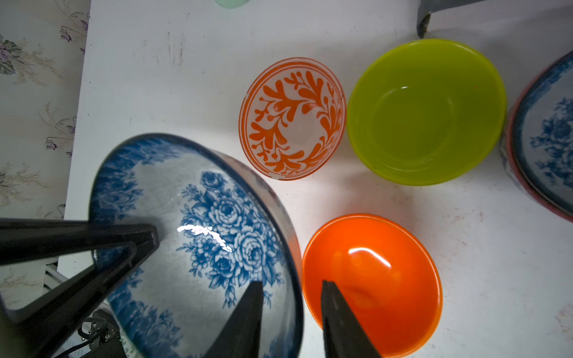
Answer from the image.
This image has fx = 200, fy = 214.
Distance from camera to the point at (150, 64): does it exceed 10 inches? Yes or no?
Yes

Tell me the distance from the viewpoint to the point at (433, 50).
16.7 centimeters

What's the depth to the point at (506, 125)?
14.5 centimeters

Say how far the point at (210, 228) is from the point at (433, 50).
21.7 centimeters

